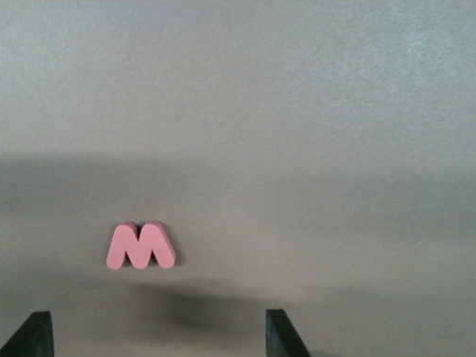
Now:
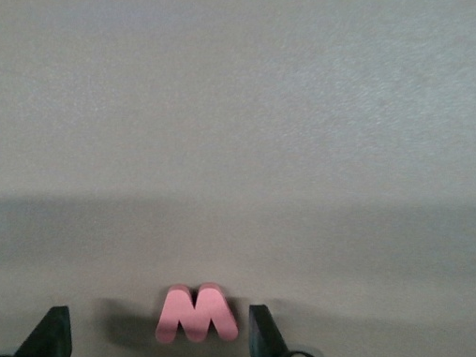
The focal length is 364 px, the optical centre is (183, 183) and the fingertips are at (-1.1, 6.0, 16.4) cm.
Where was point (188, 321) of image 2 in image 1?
[133, 251]
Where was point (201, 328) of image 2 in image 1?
[144, 257]
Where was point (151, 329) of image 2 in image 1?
[104, 258]
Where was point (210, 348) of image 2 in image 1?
[154, 275]
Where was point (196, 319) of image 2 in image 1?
[139, 249]
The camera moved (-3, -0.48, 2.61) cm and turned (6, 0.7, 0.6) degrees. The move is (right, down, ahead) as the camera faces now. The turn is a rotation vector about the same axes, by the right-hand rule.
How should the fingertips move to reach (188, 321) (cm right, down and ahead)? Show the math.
In image 1: (133, 251)
Lens distortion: small
Without the rotation = (133, 251) rotated by (-6, -0.7, -0.6) degrees = (128, 292)
Shift in x = 128 - 188 = -60 px
Pixels from centre = 128 - 183 = -55 px
Depth = (focal length * move right - pixels from centre * move ahead) / shift = (364 * (-3) - (-55) * 2.61) / (-60) = (-1092 - (-143.55)) / (-60) = -948.45 / (-60) = 15.8 cm
Right of the camera = (x - centre x) * depth / focal length = (188 - 183) * 15.8 / 364 = 0.2 cm
Down from the camera = (y - centre y) * depth / focal length = (321 - 183) * 15.8 / 364 = 6.0 cm
Offset = (right, down, depth) - fingertips = (0.2, 6.0, 15.8) - (-1.1, 6.0, 16.4) = (1.3, 0.0, -0.6) cm
Between the fingers? yes
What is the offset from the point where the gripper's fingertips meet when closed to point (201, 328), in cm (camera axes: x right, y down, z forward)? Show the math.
In image 1: (144, 257)
Lens distortion: small
Without the rotation = (144, 257) rotated by (-6, -0.7, -0.6) degrees = (139, 298)
Shift in x = 139 - 201 = -62 px
Pixels from centre = 139 - 183 = -44 px
Depth = (focal length * move right - pixels from centre * move ahead) / shift = (364 * (-3) - (-44) * 2.61) / (-62) = (-1092 - (-114.84)) / (-62) = -977.16 / (-62) = 15.8 cm
Right of the camera = (x - centre x) * depth / focal length = (201 - 183) * 15.8 / 364 = 0.8 cm
Down from the camera = (y - centre y) * depth / focal length = (328 - 183) * 15.8 / 364 = 6.3 cm
Offset = (right, down, depth) - fingertips = (0.8, 6.3, 15.8) - (-1.1, 6.0, 16.4) = (1.9, 0.3, -0.6) cm
Between the fingers? yes
